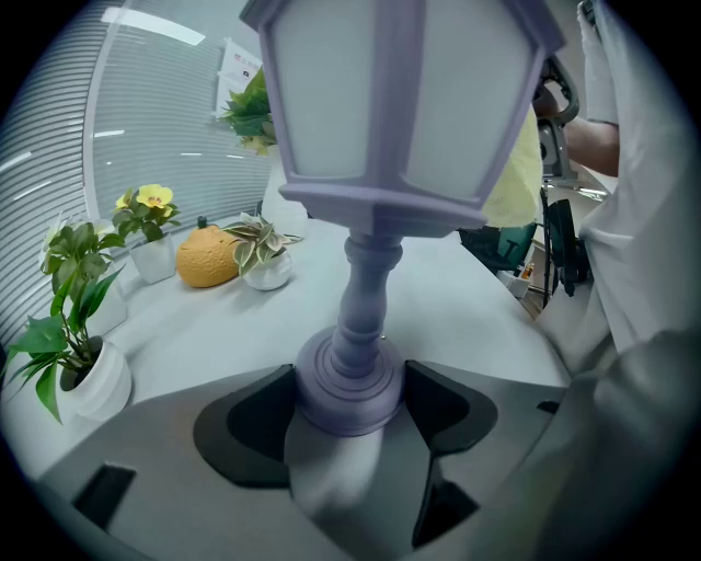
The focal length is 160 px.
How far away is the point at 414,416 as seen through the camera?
0.081m

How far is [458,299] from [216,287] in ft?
1.054

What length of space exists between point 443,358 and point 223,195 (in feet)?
3.350

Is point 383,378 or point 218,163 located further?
point 218,163

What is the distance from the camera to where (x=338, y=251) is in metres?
0.315

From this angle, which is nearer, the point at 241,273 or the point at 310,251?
the point at 241,273

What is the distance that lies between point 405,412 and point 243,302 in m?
0.185

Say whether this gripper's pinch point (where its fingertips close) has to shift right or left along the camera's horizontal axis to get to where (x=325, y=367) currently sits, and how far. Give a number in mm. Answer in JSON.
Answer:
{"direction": "left", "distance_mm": 24}

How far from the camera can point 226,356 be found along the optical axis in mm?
106

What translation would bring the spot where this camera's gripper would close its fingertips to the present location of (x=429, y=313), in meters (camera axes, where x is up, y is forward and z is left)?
(0.018, 0.059, -0.079)

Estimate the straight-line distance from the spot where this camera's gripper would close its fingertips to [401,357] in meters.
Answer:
0.029

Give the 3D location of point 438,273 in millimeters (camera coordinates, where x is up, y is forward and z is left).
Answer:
(14, 259, -148)

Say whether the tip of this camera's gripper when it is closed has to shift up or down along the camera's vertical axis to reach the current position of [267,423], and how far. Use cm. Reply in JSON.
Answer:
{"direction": "down", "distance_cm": 2.4}

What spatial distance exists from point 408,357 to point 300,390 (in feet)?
0.274

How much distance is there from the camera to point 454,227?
0.177ft

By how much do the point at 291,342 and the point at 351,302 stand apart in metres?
0.082

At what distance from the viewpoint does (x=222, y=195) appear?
2.123 feet

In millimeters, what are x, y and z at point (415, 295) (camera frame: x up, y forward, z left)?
(-17, 199, -81)

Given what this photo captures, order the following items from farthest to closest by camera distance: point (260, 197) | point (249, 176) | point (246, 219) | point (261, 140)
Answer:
point (260, 197) > point (249, 176) > point (261, 140) > point (246, 219)

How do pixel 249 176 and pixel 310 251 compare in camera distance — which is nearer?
pixel 310 251

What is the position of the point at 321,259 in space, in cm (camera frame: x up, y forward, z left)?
(3.9, 27.8, 5.0)

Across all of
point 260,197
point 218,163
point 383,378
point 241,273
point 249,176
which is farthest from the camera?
point 260,197

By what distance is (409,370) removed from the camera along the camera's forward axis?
0.323ft

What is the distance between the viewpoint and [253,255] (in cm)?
14.1

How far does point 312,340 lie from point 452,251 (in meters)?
0.410

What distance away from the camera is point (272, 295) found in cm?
18.1

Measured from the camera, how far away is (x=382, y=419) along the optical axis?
7.3 cm
